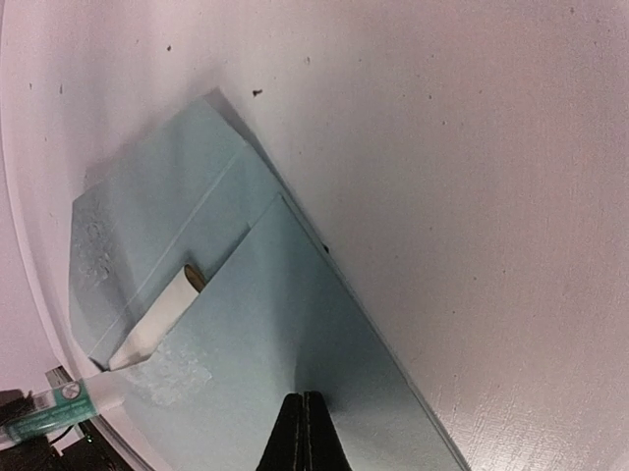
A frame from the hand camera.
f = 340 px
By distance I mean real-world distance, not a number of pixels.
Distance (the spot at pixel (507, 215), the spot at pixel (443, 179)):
1.4 centimeters.
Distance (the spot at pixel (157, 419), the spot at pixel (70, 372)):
35.3 centimeters.
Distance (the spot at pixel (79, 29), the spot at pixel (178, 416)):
22.0 centimeters.
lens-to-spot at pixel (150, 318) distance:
13.6 centimeters.
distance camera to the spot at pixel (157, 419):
18.8 centimeters.
